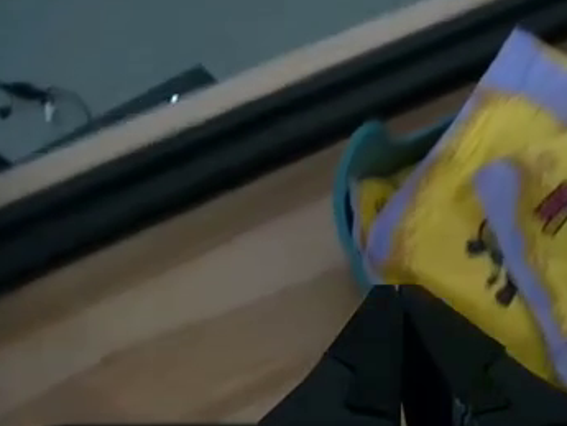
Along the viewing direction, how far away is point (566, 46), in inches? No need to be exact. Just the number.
8

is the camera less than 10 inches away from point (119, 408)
yes

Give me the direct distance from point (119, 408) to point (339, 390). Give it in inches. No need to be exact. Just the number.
5

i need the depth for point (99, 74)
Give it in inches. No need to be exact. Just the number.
45

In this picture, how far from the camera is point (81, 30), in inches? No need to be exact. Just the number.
47

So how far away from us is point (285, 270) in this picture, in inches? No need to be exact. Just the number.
7

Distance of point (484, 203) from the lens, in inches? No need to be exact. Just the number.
5

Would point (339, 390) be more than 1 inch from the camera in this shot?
yes

